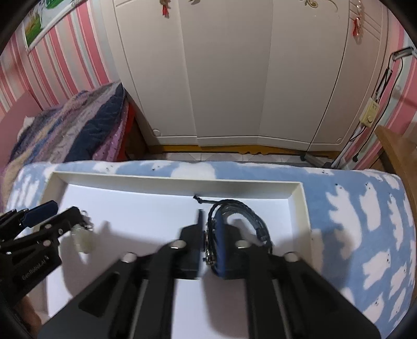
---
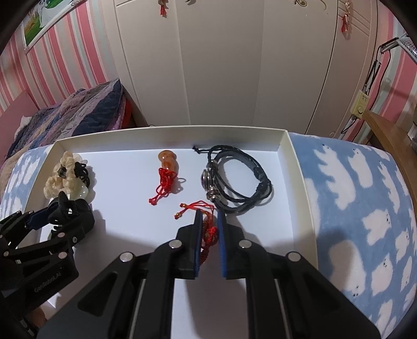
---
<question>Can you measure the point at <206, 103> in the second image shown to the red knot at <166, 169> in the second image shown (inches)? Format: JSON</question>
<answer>{"result_in": 32.8}</answer>
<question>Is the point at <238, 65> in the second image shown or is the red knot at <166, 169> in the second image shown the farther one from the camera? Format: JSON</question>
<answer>{"result": "point at <238, 65> in the second image shown"}</answer>
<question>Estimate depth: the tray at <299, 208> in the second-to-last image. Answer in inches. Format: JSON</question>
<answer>{"result_in": 5.0}</answer>
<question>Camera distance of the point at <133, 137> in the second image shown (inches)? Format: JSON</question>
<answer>{"result_in": 6.6}</answer>
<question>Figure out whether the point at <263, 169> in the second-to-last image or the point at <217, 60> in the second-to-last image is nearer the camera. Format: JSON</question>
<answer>{"result": "point at <263, 169> in the second-to-last image"}</answer>
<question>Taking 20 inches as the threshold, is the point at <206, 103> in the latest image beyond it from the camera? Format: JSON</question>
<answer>{"result": true}</answer>
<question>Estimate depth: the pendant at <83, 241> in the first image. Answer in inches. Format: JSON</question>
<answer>{"result_in": 5.0}</answer>
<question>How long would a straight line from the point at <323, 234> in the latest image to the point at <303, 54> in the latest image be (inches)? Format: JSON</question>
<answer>{"result_in": 34.7}</answer>
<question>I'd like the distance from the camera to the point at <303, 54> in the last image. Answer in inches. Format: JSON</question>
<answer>{"result_in": 21.8}</answer>
